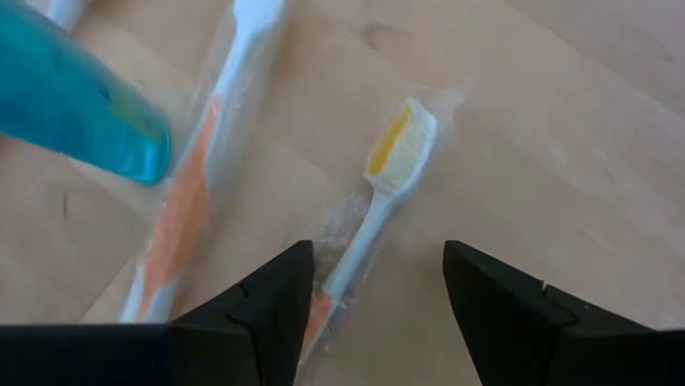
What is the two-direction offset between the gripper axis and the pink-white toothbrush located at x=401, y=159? To line the gripper up with the pink-white toothbrush located at x=401, y=159 in its own frame, it should move 0.9 cm right and 2.7 cm up.
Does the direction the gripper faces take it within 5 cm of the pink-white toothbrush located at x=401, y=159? yes
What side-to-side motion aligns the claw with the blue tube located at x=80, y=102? Lining my fingers up with the blue tube located at x=80, y=102 takes a sideways move of 6.7 cm left.
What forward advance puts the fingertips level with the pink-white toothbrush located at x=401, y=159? The gripper's remaining advance to be level with the pink-white toothbrush located at x=401, y=159 is 1.5 cm.
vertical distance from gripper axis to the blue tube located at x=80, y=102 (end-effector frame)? Relative to where the jaws point in the wrist view, the blue tube located at x=80, y=102 is 4.8 cm up.
